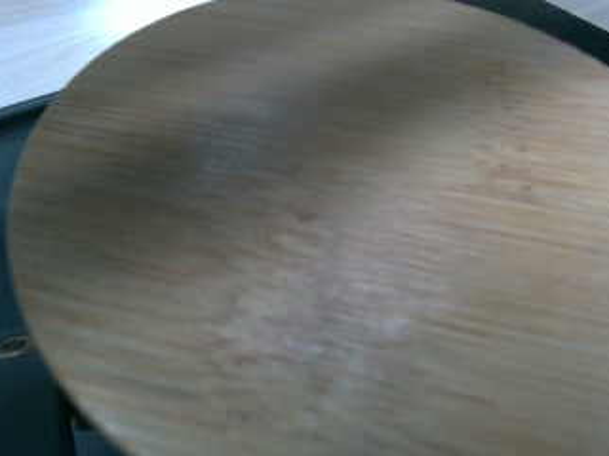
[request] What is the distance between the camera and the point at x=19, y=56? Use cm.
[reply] 23.8 cm or so.
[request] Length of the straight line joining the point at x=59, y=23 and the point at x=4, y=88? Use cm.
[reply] Roughly 7.2 cm in a straight line.
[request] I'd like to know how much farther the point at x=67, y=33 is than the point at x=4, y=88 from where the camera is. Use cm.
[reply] My estimate is 3.8 cm.
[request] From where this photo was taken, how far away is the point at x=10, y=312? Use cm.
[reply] Looks like 13.2 cm.
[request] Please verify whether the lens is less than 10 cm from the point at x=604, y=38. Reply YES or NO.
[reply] NO
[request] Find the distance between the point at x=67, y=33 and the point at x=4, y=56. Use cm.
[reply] approx 4.2 cm
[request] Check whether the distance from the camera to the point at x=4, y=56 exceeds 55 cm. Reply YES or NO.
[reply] NO
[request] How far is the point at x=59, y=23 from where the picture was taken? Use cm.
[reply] Maybe 26.1 cm.
